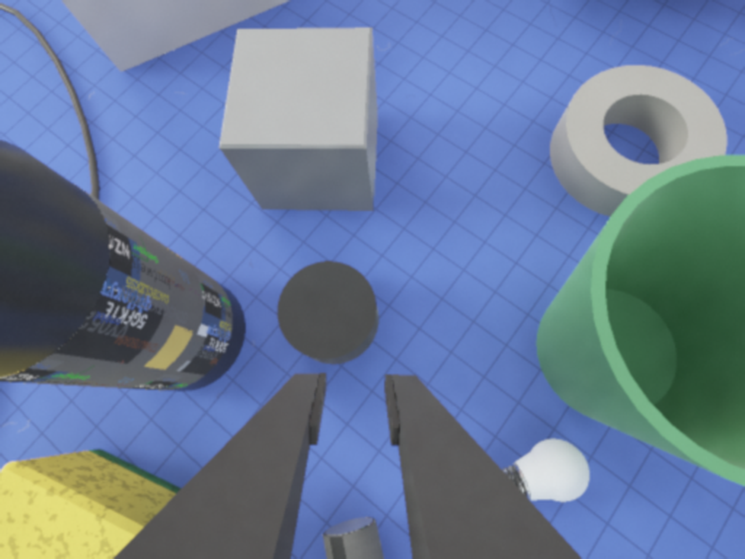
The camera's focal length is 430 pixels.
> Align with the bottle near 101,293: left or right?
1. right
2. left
2
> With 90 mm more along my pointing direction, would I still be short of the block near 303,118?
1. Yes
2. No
2
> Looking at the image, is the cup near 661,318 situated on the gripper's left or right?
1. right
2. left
1
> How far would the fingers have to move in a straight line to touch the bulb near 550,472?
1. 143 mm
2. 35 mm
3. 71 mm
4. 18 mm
3
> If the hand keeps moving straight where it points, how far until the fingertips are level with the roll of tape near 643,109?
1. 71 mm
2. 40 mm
1
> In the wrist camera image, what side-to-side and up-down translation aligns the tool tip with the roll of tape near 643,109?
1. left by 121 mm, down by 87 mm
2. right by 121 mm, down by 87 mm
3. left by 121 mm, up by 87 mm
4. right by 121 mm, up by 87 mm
4
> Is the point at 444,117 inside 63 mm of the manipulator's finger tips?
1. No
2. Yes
1
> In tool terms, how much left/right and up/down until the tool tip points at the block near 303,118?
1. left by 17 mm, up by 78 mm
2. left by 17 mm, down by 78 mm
1
